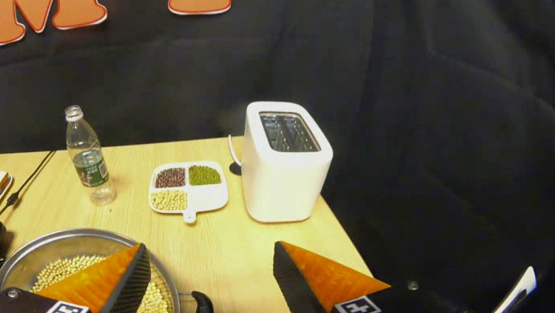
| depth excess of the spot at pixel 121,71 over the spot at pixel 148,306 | 27.5 cm |
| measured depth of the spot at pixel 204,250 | 36.0 cm |
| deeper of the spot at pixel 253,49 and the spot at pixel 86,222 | the spot at pixel 253,49 |
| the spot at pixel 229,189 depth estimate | 50.1 cm |
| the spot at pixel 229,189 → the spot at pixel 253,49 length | 39.1 cm |
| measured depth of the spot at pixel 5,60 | 33.5 cm |
